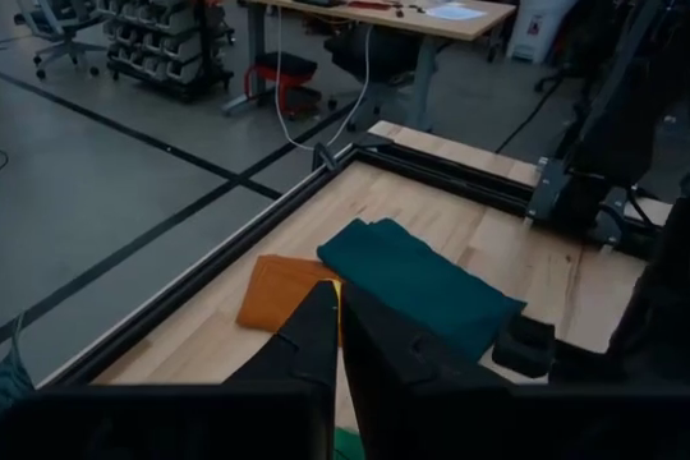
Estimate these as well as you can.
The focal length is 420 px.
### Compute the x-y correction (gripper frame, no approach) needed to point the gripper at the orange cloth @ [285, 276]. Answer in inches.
left by 1.2 inches, then down by 7.0 inches

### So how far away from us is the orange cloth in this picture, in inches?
20.8 inches

